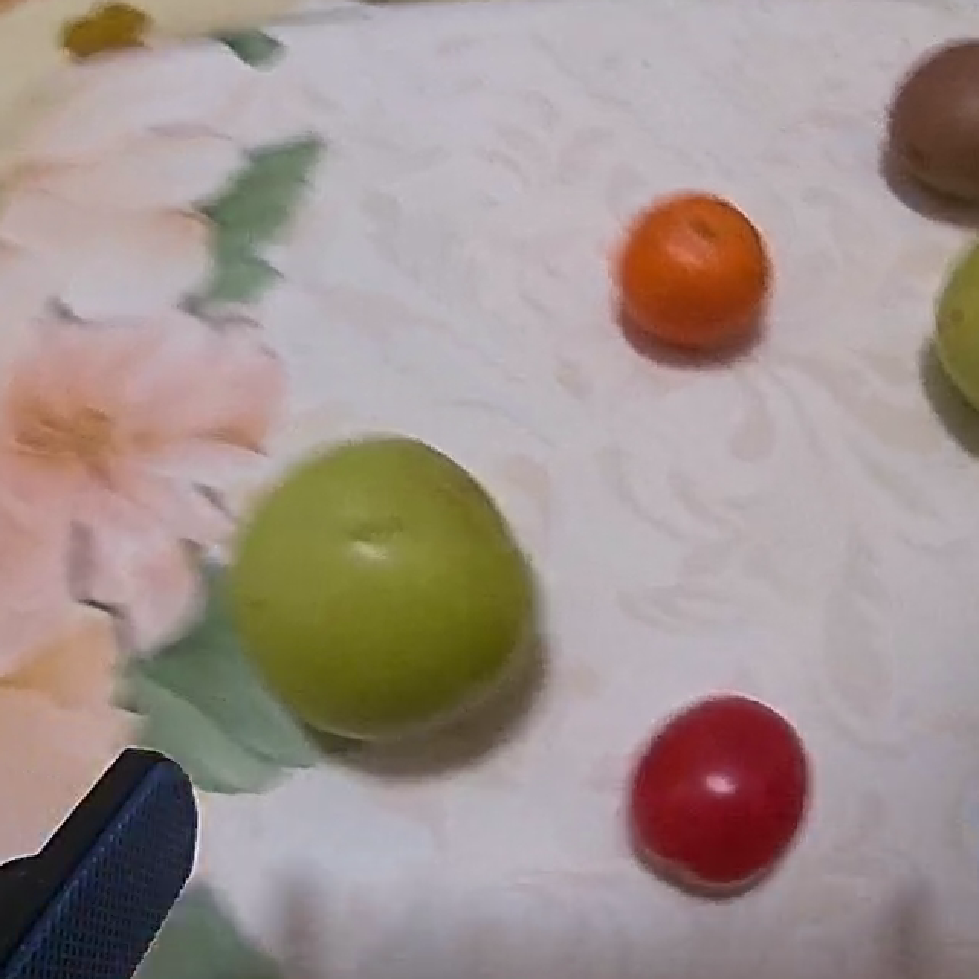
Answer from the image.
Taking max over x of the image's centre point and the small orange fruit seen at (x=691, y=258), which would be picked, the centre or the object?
The object.
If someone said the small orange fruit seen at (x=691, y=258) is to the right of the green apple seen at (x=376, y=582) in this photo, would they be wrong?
No.
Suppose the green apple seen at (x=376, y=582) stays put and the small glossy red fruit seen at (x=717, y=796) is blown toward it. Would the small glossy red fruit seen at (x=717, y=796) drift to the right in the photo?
No.
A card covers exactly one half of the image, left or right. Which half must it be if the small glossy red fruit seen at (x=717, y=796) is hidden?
Right.
